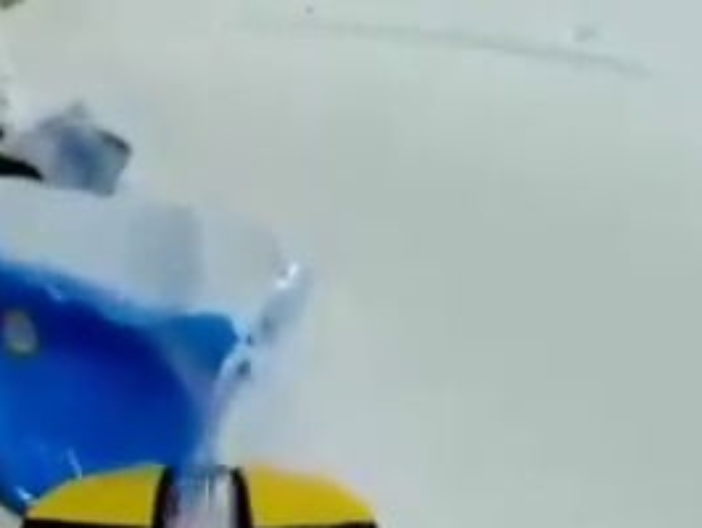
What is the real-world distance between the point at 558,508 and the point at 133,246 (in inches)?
5.36

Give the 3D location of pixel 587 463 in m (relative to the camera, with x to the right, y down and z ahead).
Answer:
(0.067, 0.053, 0.136)

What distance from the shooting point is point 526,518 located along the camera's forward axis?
12.8 centimetres

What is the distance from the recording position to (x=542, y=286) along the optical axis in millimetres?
181

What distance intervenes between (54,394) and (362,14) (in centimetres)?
31.9

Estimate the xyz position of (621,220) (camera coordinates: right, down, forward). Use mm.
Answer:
(105, -14, 197)

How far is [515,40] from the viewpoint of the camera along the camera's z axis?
1.017 feet

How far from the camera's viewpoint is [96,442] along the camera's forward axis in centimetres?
13.6

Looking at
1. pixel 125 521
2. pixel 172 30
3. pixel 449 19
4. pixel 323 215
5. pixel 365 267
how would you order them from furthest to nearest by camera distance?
pixel 172 30
pixel 449 19
pixel 323 215
pixel 365 267
pixel 125 521

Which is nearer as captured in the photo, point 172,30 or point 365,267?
point 365,267

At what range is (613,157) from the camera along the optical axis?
0.224 m

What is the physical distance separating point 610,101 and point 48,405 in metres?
0.275

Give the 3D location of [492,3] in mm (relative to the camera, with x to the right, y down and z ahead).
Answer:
(108, -174, 354)

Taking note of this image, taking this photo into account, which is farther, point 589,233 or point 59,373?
point 589,233

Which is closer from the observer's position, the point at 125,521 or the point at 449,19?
the point at 125,521

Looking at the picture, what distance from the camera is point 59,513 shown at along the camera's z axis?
7.8 cm

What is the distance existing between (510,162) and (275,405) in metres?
0.139

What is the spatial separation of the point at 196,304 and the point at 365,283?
0.065 meters

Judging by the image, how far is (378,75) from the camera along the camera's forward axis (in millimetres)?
293

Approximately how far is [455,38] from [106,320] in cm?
26.8

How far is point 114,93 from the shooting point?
0.325 m

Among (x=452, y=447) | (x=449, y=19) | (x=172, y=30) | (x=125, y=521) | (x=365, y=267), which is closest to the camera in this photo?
(x=125, y=521)

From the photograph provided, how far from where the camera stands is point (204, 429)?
135mm
